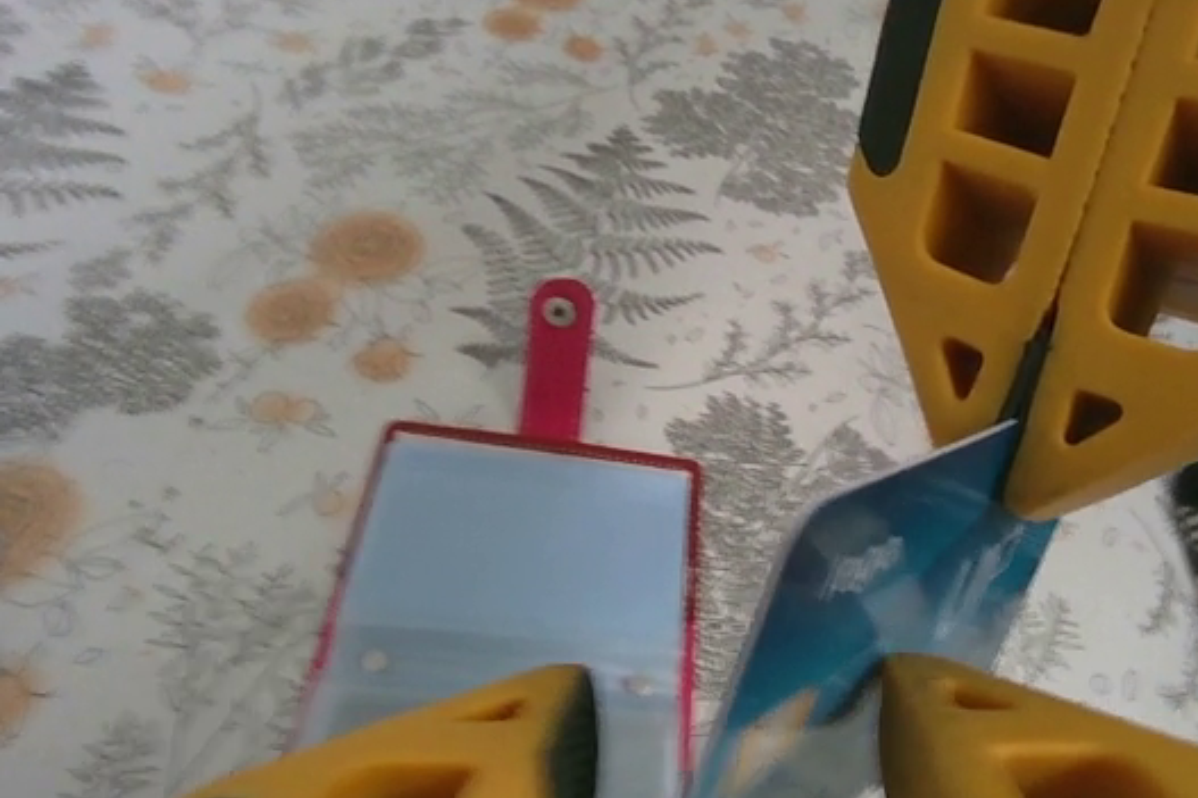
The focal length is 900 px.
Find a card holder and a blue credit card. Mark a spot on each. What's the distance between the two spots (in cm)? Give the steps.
Card holder: at (555, 353), depth ≈ 29.7 cm
Blue credit card: at (892, 574), depth ≈ 7.9 cm
Difference in the image plane ≈ 7.3 cm
Depth difference = 29.7 − 7.9 = 21.8 cm
Straight-line distance = √(difference in the image plane² + depth difference²) = √(7.3² + 21.8²) = 23.0 cm
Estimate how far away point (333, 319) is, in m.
0.32
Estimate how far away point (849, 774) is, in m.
0.10
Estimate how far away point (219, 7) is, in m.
0.42
